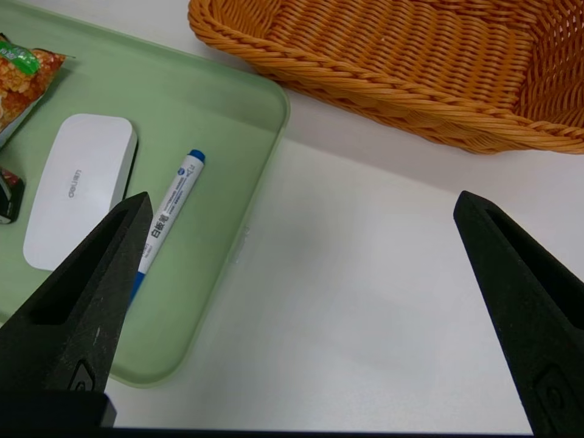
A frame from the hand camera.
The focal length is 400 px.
[request] how far away is the spot at column 134, row 117 from the camera in this shot
Give it in metres. Format: JSON
[reply] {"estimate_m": 0.343}
[request] Give the 3D distance separating the spot at column 414, row 47 and the spot at column 143, row 121. Give it in metres. Format: JSON
[reply] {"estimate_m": 0.248}
[request] Give an estimate of the distance between the spot at column 134, row 117 and the spot at column 521, row 65. Give it in metres. Format: JSON
[reply] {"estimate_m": 0.340}
